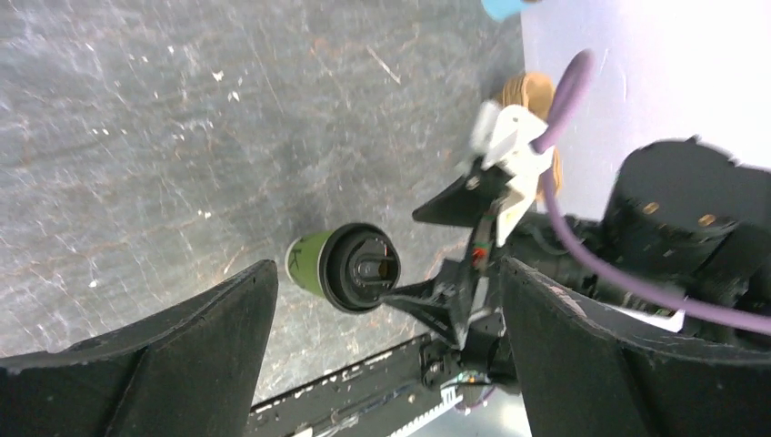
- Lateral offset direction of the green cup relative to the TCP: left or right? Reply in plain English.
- My answer: left.
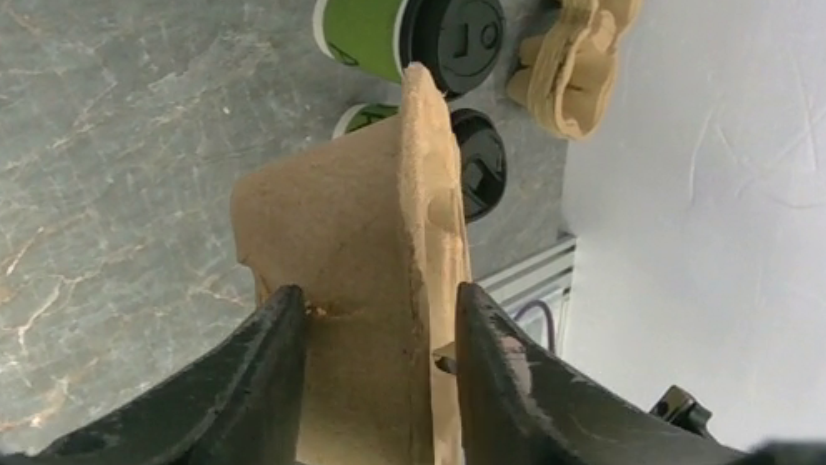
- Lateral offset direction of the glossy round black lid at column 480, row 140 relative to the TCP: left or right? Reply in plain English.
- My answer: right.
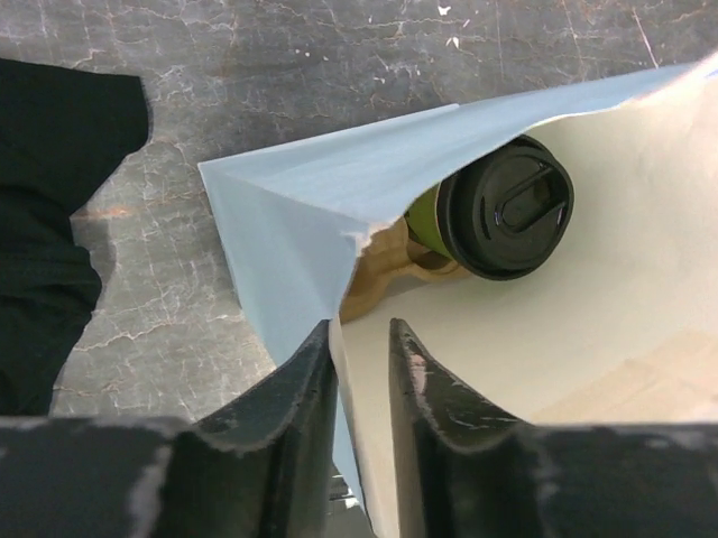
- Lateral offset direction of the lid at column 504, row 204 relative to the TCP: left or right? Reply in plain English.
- My answer: right.
